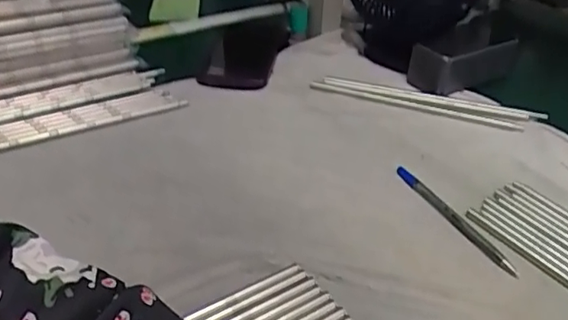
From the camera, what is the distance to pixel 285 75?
0.69m

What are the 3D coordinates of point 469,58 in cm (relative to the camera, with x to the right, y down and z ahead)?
(22.1, -12.1, 68.8)

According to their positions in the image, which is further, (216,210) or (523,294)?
(216,210)

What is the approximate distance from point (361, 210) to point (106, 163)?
0.23 meters

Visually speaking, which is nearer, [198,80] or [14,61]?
[14,61]

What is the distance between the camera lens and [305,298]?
39.6cm

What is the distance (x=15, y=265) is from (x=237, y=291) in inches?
7.85

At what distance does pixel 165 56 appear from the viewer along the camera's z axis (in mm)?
709

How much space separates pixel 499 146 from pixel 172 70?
0.38 meters

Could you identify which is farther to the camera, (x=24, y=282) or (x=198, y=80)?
(x=198, y=80)

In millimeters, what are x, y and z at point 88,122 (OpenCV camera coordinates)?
(-197, -38, 584)

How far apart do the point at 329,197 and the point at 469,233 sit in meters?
0.12

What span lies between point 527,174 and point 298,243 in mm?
254

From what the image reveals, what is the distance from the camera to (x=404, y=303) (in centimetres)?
40.2

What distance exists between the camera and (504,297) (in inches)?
16.50

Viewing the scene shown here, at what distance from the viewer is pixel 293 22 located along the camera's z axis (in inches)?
31.08

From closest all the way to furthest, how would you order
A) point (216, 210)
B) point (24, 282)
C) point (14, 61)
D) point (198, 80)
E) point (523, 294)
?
point (24, 282) < point (523, 294) < point (216, 210) < point (14, 61) < point (198, 80)

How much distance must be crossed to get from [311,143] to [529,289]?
24.3 cm

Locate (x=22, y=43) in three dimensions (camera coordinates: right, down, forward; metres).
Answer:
(-0.276, -0.122, 0.611)

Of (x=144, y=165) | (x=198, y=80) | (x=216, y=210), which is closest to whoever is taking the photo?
(x=216, y=210)

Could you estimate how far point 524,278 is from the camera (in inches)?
17.20

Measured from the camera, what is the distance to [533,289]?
1.404ft

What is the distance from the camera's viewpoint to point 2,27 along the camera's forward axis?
58.9cm
